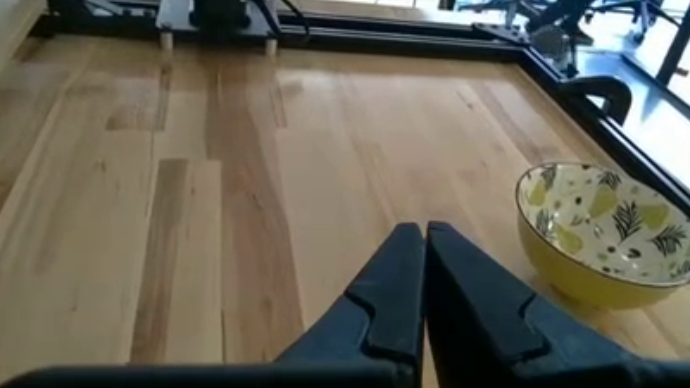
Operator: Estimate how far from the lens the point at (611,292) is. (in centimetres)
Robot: approximately 31.4 cm
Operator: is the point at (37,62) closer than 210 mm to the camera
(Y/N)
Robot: N
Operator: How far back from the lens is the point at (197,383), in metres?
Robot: approximately 0.036 m
